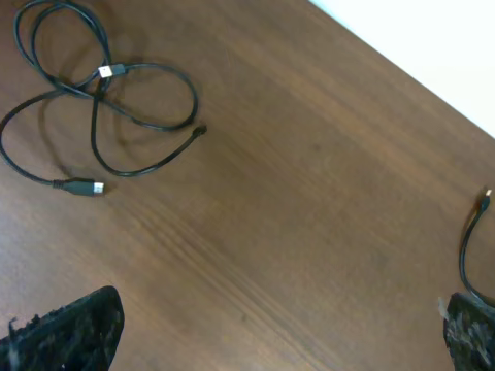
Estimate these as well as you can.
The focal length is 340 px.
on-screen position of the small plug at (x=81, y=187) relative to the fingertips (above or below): Above
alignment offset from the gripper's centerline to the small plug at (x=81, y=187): Left: 254mm and down: 101mm
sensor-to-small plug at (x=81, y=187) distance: 410mm
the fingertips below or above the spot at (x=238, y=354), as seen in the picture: Above
